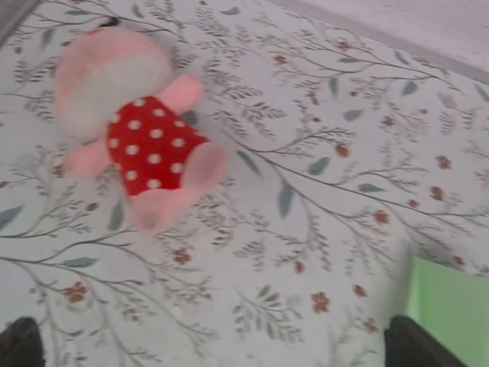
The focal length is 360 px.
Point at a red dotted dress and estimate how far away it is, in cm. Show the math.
Position in the image: (132, 123)
Opposite edges: (111, 123), (182, 178)
Span in pixels = √((182 - 111)² + (178 - 123)²) = 90 px
True span ≈ 7.5 cm
Distance from the camera = focal length · true span / span in pixels = 360 · 7.5 / 90 = 30.0 cm
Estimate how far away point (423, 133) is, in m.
0.420
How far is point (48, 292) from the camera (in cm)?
29.6
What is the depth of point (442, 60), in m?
0.481
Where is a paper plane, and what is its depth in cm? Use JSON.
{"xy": [455, 310], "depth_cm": 32.4}
